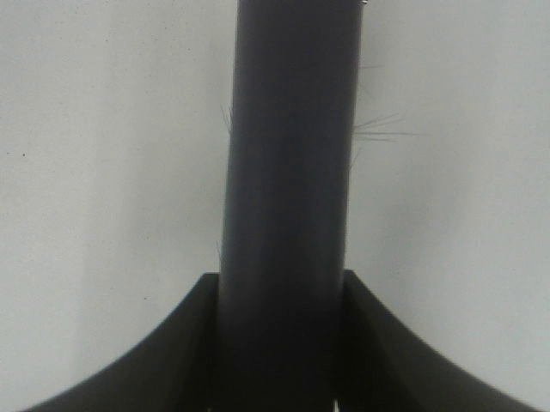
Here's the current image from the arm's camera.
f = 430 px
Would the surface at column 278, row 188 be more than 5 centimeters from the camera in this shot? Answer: yes
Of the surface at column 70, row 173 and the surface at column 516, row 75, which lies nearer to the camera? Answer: surface at column 70, row 173
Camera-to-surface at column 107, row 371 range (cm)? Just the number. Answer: 7.1
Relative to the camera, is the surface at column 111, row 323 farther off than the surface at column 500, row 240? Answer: no
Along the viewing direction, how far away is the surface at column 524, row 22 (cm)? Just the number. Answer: 24.1
